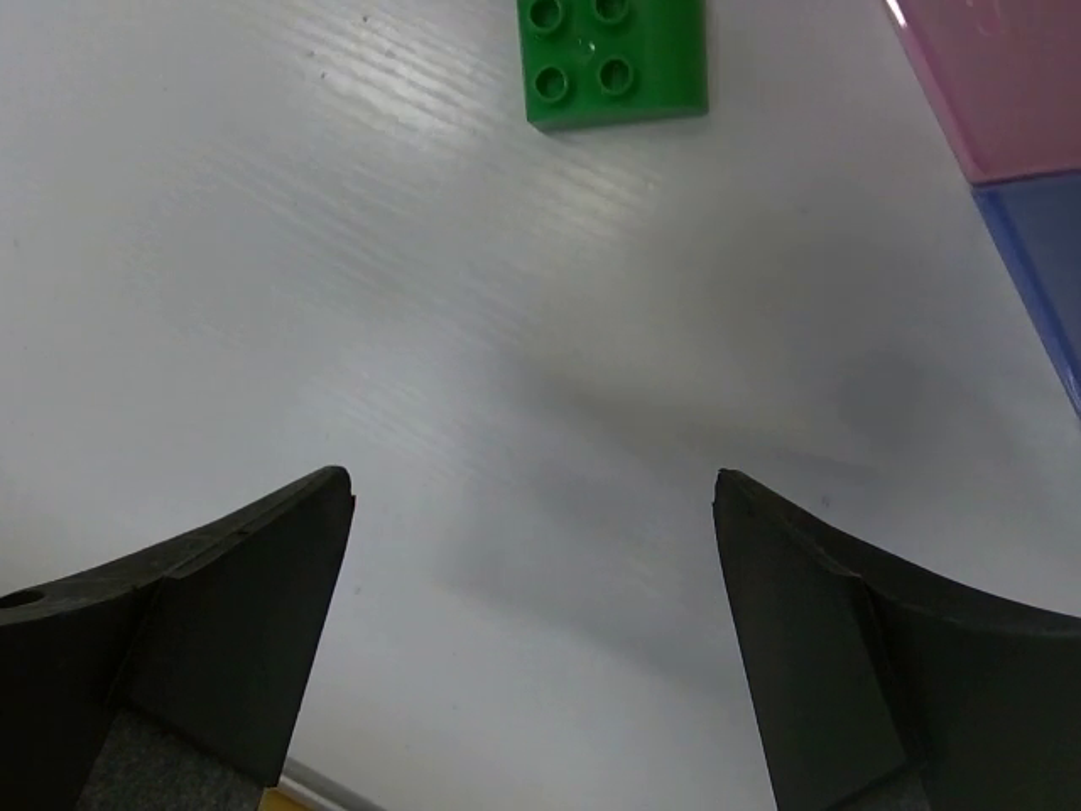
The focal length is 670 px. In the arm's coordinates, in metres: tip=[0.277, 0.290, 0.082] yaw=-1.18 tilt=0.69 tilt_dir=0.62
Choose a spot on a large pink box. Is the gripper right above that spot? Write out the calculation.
Large pink box: at (997, 63)
Where the gripper would land: (576, 420)
Offset right in the picture ≈ 0.109 m
Offset up in the picture ≈ 0.099 m
Picture right, in the arm's axes = (cos(yaw), sin(yaw)) = (cos(-1.18), sin(-1.18)) = (0.381, -0.925)
Picture up, in the arm's axes = (-sin(yaw), cos(yaw)) = (0.925, 0.381)
Move = offset right · picture right + offset up · picture up = 0.109 · (0.381, -0.925) + 0.099 · (0.925, 0.381) = (0.133, -0.063) m
Target = tip + move = (0.277, 0.290) + (0.133, -0.063) = (0.410, 0.227) m
Length of the move = √(0.133² + (-0.063)²) = 0.147 m
Lined up (within 0.02 m)? 0.147 ≥ 0.02, so no
